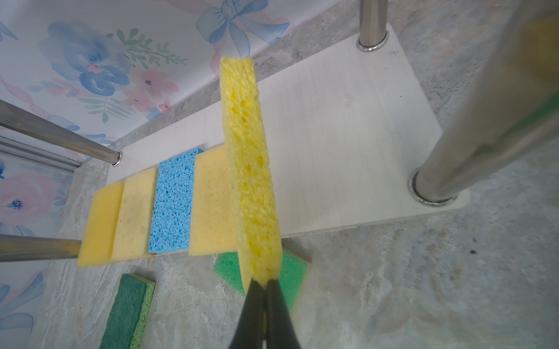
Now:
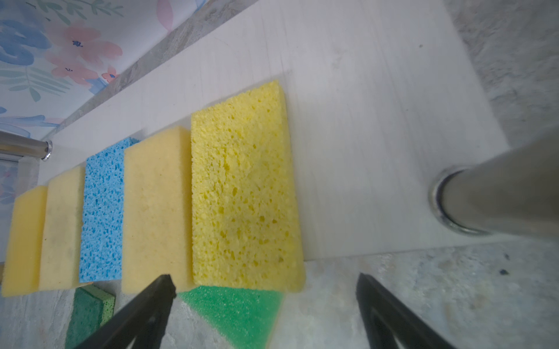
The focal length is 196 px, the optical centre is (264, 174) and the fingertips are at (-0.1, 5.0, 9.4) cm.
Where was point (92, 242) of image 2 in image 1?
[161, 221]
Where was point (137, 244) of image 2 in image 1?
[203, 219]
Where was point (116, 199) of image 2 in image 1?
[184, 190]
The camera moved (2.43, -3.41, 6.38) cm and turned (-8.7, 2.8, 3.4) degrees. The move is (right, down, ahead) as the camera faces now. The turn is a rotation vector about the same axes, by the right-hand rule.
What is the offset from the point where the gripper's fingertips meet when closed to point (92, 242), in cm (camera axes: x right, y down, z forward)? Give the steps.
Match in image 1: (161, 221)
Lens distortion: small
With the camera's turn undone = (161, 221) rotated by (8.7, -2.8, -3.4) degrees = (154, 197)
Disparity in x = 154 - 92 = 62 px
Pixels from centre = 154 - 264 = -110 px
Depth = (focal length × move right - pixels from centre × move ahead) / disparity = (196 × 2.43 - (-110) × 6.38) / 62 = (476.28 - (-701.8)) / 62 = 1178.08 / 62 = 19.0 cm
Right of the camera ≈ -16.7 cm
Down from the camera ≈ 6.2 cm
Offset = (right, down, depth) - fingertips = (-16.7, 6.2, 19.0) - (-0.1, 5.0, 9.4) = (-16.6, 1.2, 9.6) cm
Between the fingers? no
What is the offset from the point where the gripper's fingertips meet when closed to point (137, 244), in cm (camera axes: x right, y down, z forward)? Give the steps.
Match in image 1: (203, 219)
Lens distortion: small
With the camera's turn undone = (203, 219) rotated by (8.7, -2.8, -3.4) degrees = (196, 193)
Disparity in x = 196 - 137 = 59 px
Pixels from centre = 196 - 264 = -68 px
Depth = (focal length × move right - pixels from centre × move ahead) / disparity = (196 × 2.43 - (-68) × 6.38) / 59 = (476.28 - (-433.84)) / 59 = 910.12 / 59 = 15.4 cm
Right of the camera ≈ -10.0 cm
Down from the camera ≈ 5.2 cm
Offset = (right, down, depth) - fingertips = (-10.0, 5.2, 15.4) - (-0.1, 5.0, 9.4) = (-9.9, 0.2, 6.0) cm
Between the fingers? no
